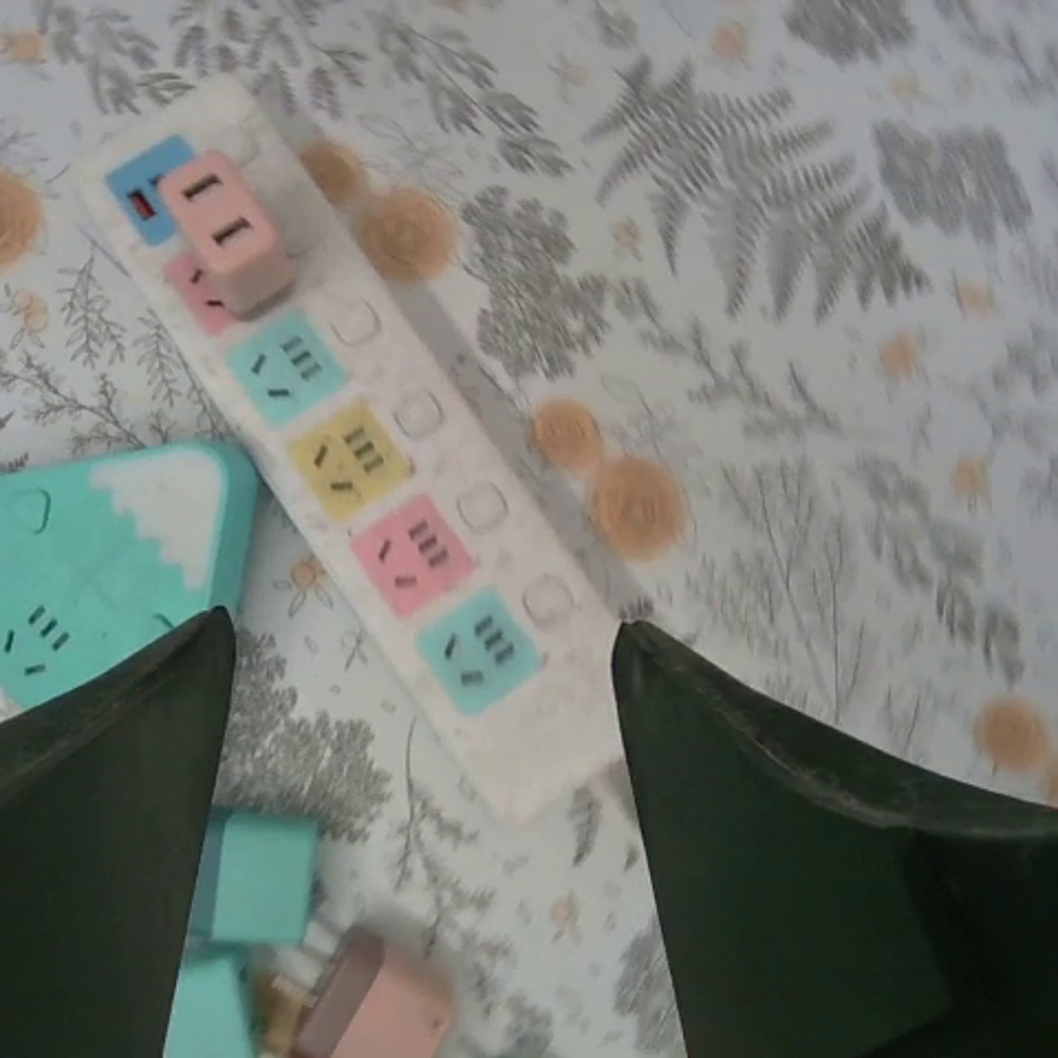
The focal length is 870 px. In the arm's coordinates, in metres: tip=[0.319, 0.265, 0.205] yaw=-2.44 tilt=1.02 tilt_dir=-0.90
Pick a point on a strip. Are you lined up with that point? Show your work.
Strip: at (527, 664)
Spot straight below the gripper: (405, 648)
Error right in the image ≈ 0.044 m
Error up in the image ≈ -0.006 m
Image right, in the arm's axes = (cos(yaw), sin(yaw)) = (cos(-2.44), sin(-2.44)) = (-0.764, -0.645)
Image up, in the arm's axes = (-sin(yaw), cos(yaw)) = (0.645, -0.764)
Move = error right × image right + error up × image up = 0.044 × (-0.764, -0.645) + (-0.006) × (0.645, -0.764) = (-0.037, -0.024) m
Goal = tip + move = (0.319, 0.265) + (-0.037, -0.024) = (0.282, 0.241) m
Length of the move = √((-0.037)² + (-0.024)²) = 0.044 m
Lined up (within 0.02 m)? 0.044 ≥ 0.02, so no
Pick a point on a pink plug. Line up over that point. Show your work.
Pink plug: at (232, 228)
Spot straight below the gripper: (405, 648)
Error right in the image ≈ -0.058 m
Error up in the image ≈ 0.134 m
Image right, in the arm's axes = (cos(yaw), sin(yaw)) = (cos(-2.44), sin(-2.44)) = (-0.764, -0.645)
Image up, in the arm's axes = (-sin(yaw), cos(yaw)) = (0.645, -0.764)
Move = error right × image right + error up × image up = -0.058 × (-0.764, -0.645) + 0.134 × (0.645, -0.764) = (0.131, -0.065) m
Goal = tip + move = (0.319, 0.265) + (0.131, -0.065) = (0.450, 0.200) m
Length of the move = √(0.131² + (-0.065)²) = 0.146 m
Lined up to begin with (within 0.02 m)? 0.146 ≥ 0.02, so no
